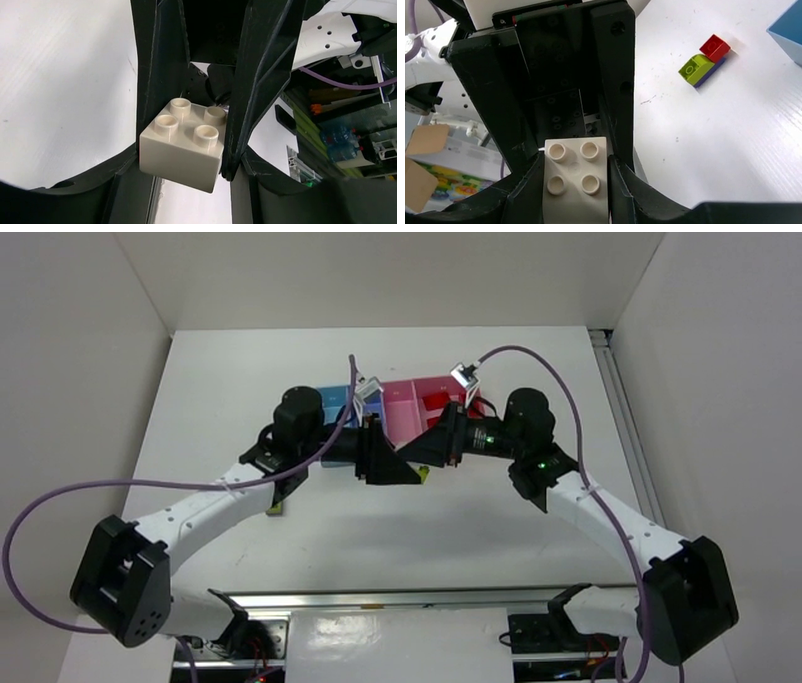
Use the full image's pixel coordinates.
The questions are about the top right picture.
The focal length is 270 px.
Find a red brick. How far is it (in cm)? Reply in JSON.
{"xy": [715, 47], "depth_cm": 41.4}
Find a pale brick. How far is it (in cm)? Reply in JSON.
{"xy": [574, 188], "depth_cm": 12.7}
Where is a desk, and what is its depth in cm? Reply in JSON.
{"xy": [719, 139], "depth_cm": 38.5}
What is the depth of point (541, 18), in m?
0.131
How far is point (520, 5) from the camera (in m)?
0.140
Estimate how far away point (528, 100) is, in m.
0.147
